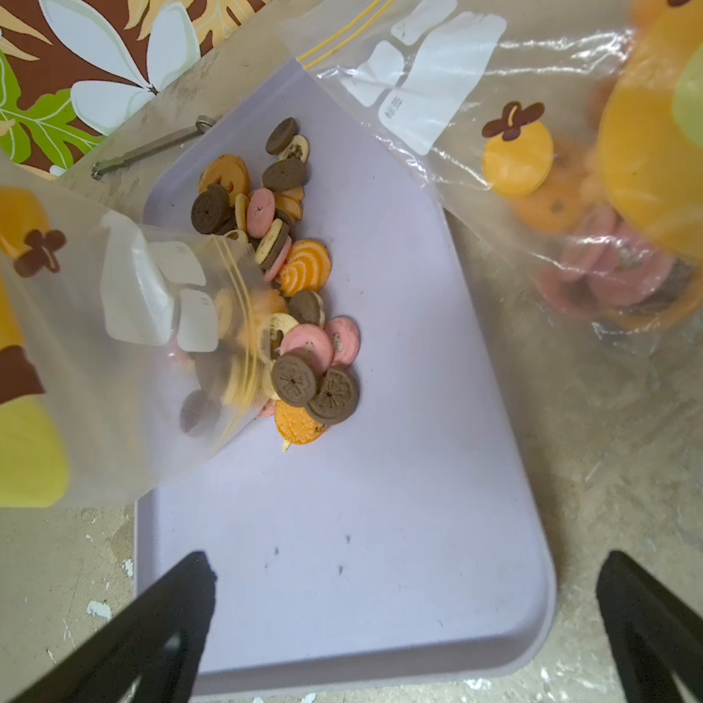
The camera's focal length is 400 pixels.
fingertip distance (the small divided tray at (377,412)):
No small divided tray in view.
